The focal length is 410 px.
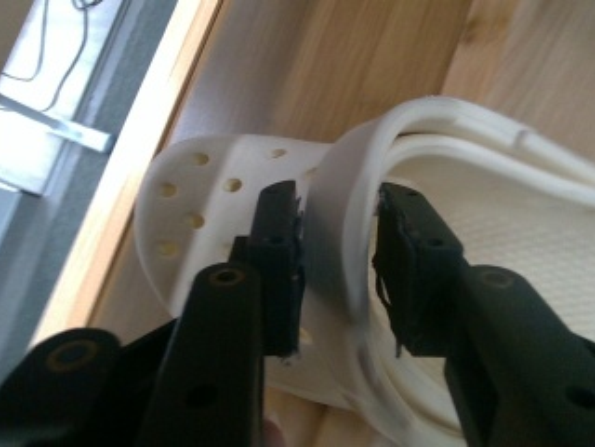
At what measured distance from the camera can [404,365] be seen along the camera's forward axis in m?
0.114

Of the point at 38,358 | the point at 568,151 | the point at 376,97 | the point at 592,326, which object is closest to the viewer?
the point at 38,358

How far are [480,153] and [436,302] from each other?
3.20 inches

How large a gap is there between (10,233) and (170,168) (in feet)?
4.943

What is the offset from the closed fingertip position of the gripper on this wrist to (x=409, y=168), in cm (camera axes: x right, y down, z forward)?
(2.8, -2.2, 3.7)

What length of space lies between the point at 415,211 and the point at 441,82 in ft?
0.454

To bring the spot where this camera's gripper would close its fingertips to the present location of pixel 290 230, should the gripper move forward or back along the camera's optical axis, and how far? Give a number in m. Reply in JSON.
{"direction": "back", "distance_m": 0.023}

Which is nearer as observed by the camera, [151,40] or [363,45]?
[363,45]

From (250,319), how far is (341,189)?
4.7cm

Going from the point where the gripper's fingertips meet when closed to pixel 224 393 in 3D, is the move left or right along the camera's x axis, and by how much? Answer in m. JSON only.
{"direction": "left", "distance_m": 0.024}

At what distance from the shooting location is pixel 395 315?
9.1 cm

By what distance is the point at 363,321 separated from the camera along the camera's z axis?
9.7 cm

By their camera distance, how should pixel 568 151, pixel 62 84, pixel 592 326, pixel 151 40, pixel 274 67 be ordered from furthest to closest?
pixel 62 84
pixel 151 40
pixel 274 67
pixel 568 151
pixel 592 326

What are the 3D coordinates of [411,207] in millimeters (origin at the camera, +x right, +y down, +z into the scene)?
(28, -4, 96)

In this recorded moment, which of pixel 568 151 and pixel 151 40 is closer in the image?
pixel 568 151

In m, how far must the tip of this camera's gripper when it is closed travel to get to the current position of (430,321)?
0.036

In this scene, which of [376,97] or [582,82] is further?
[376,97]

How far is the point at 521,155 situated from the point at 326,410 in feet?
0.470

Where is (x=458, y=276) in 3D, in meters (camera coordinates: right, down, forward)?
(0.032, 0.010, 0.078)

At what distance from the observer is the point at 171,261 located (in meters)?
0.183

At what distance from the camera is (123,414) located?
0.063m

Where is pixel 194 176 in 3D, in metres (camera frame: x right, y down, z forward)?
(-0.046, -0.021, 0.184)

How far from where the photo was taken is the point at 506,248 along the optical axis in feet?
0.538

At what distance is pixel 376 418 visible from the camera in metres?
0.111

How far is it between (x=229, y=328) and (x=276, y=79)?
22.5cm

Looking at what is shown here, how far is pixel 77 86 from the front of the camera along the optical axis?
4.907ft

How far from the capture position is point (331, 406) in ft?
0.626
